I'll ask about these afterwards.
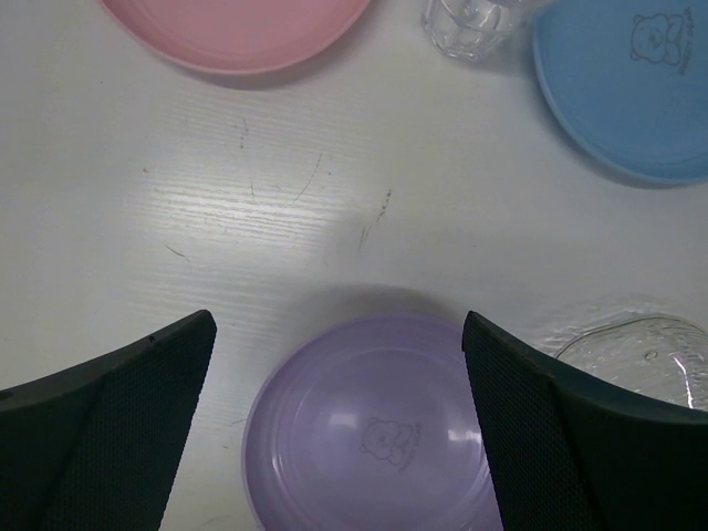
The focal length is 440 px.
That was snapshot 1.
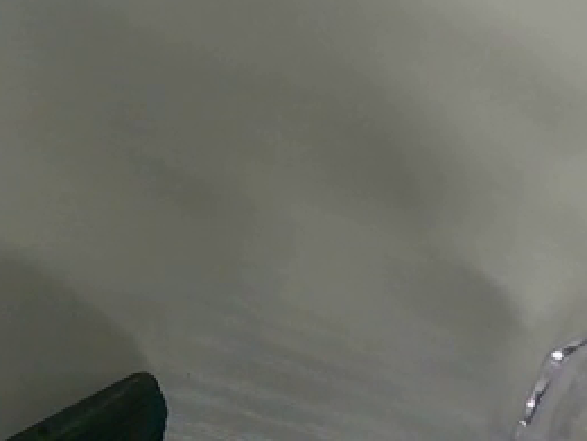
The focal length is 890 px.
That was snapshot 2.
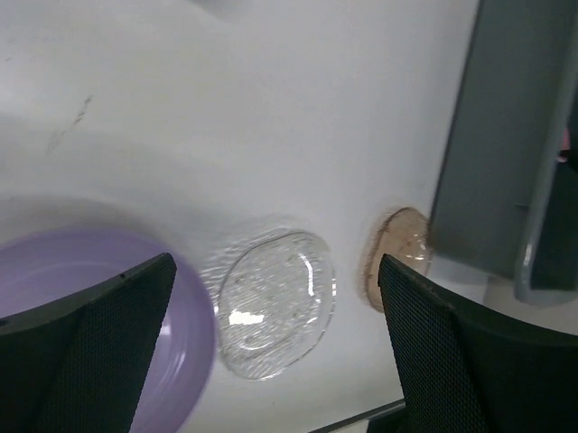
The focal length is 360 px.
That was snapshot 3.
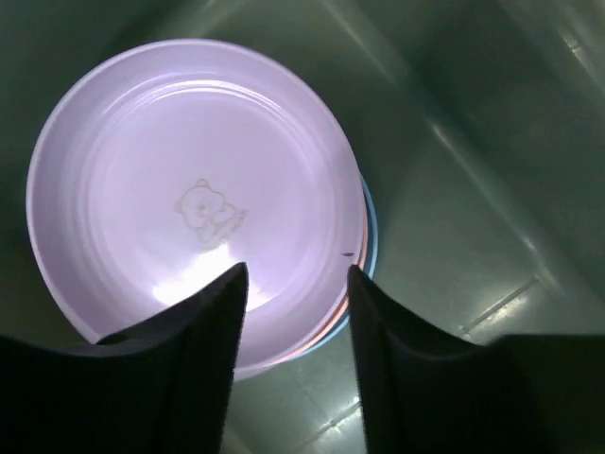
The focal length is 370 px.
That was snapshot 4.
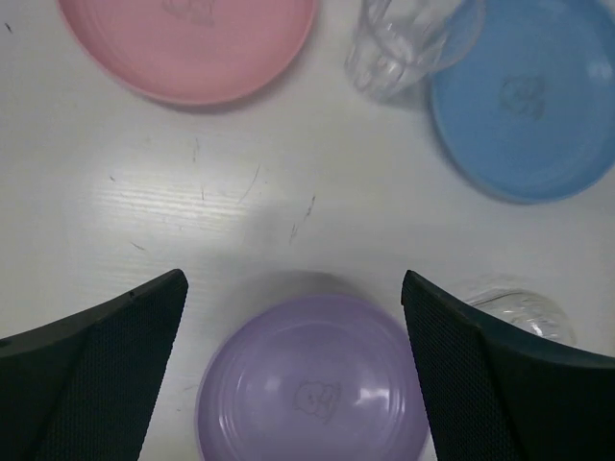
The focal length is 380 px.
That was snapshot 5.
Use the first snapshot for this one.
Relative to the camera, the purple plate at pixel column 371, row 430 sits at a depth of 0.305 m.
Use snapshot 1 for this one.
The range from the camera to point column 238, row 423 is 0.306 m.
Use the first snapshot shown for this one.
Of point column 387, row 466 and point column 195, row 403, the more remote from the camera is point column 387, row 466.
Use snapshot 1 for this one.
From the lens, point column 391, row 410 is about 0.304 m away.
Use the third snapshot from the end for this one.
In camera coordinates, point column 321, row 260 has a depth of 0.390 m.
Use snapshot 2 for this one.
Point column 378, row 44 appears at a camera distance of 0.154 m.
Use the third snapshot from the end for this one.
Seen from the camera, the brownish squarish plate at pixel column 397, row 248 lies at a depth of 0.475 m.
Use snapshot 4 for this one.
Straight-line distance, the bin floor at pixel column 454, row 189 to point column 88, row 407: 0.273 m.
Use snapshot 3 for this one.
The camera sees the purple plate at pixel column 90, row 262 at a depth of 0.234 m.
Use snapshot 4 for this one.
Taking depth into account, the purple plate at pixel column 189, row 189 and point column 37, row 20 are 0.120 m apart.
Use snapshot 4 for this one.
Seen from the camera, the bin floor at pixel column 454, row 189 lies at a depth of 0.280 m.
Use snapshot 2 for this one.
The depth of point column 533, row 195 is 0.172 m.
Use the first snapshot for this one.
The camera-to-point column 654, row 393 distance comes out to 0.314 m.
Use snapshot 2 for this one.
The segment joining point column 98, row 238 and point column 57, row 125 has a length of 0.018 m.
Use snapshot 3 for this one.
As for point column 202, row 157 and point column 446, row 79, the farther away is point column 446, row 79.
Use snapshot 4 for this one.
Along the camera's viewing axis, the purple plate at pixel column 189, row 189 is 0.254 m out.
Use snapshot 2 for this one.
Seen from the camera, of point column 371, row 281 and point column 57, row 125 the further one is point column 371, row 281.
